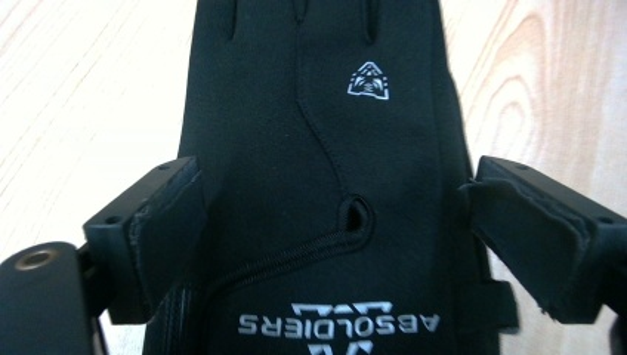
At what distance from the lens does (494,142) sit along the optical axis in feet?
0.430

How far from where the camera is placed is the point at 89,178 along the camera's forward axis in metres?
0.127

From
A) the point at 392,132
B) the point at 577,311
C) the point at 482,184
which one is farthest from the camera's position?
the point at 392,132

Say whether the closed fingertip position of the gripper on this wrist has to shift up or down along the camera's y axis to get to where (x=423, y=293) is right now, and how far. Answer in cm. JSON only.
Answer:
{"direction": "down", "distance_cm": 3.3}

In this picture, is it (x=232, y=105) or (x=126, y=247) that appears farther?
(x=232, y=105)

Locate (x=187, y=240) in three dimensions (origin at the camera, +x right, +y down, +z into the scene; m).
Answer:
(-0.034, 0.017, 0.087)

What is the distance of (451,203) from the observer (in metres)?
0.107

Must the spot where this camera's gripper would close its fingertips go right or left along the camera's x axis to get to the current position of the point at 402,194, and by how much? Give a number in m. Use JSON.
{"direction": "right", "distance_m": 0.020}

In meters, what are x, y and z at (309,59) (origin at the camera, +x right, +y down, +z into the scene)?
(-0.002, -0.046, 0.126)

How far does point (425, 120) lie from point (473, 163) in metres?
0.024

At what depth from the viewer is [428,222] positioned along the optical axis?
0.341 feet

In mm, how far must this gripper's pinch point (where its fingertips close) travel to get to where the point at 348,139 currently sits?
15

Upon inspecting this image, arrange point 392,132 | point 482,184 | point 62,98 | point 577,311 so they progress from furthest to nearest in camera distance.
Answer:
point 62,98
point 392,132
point 482,184
point 577,311

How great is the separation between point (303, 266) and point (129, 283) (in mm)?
46

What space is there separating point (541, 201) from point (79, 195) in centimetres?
15.2

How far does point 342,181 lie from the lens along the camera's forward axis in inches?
4.15

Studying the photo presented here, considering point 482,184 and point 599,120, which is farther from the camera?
point 599,120

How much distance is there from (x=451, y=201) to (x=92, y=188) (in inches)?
5.30

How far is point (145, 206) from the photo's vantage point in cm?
7.0

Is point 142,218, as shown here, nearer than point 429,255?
Yes

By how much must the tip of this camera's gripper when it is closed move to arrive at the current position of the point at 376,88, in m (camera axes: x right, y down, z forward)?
(0.014, -0.036, 0.009)

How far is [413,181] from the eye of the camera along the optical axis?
0.355ft

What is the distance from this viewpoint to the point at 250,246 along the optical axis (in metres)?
0.100

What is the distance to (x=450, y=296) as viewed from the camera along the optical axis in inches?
3.84

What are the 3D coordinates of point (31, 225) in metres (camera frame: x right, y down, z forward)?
(-0.107, 0.018, 0.121)

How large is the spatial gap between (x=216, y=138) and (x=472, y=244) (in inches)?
3.72

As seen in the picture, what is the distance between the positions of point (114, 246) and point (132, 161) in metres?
0.075
